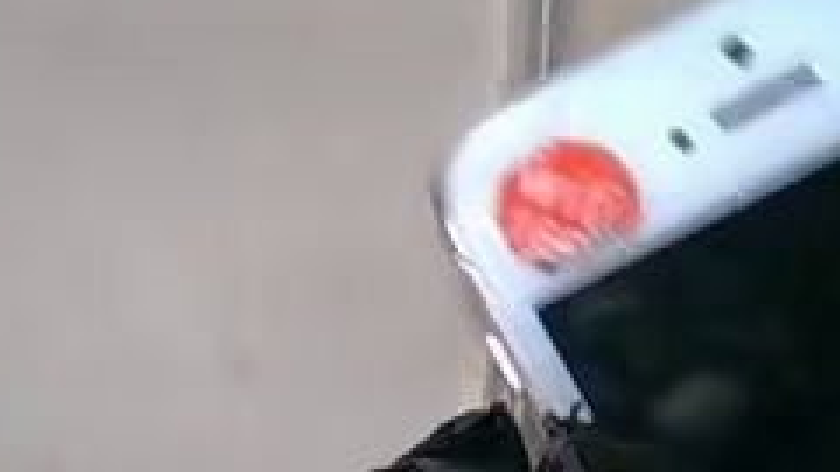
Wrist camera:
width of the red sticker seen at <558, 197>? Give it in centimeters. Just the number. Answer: 1.1
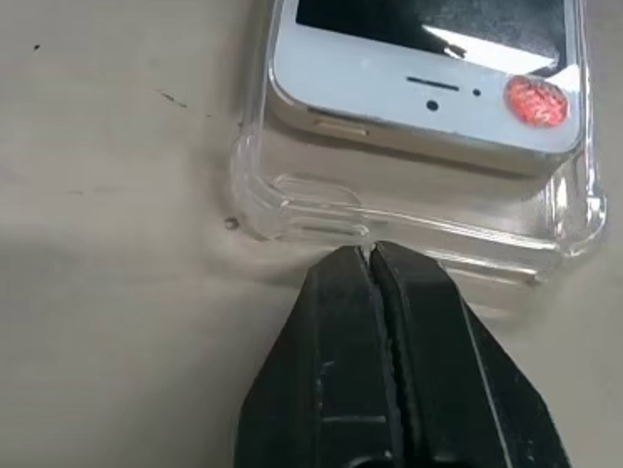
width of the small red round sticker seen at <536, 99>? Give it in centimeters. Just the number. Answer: 1.2
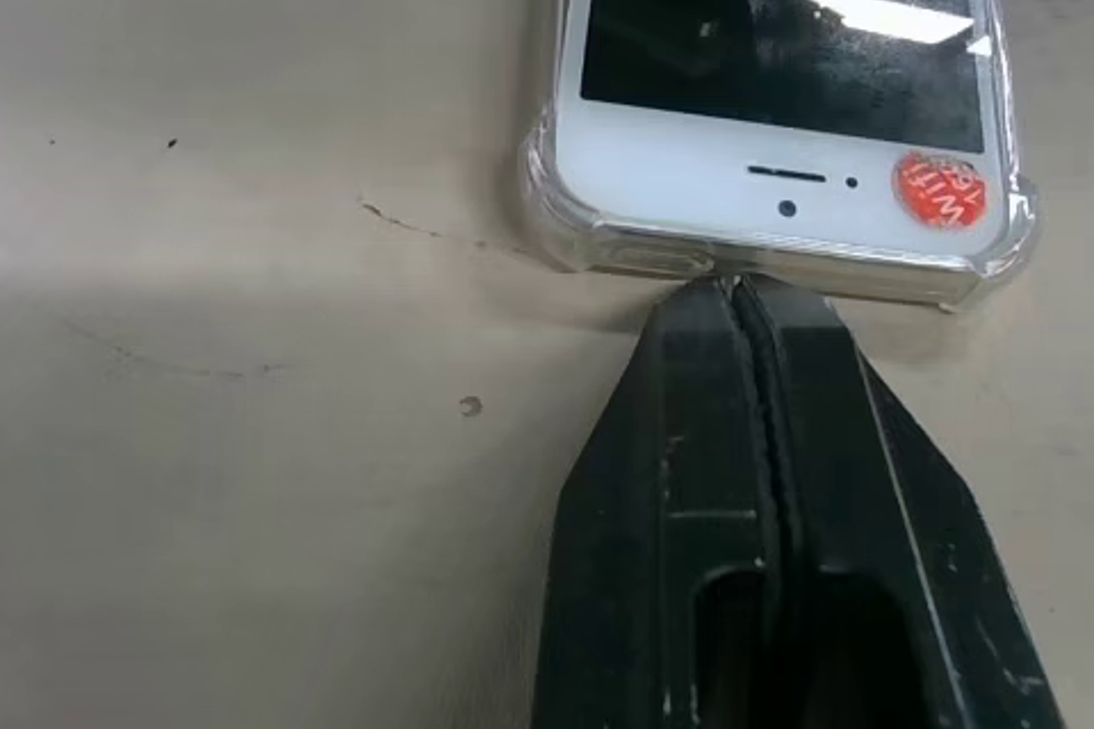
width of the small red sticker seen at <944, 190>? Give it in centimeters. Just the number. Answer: 1.2
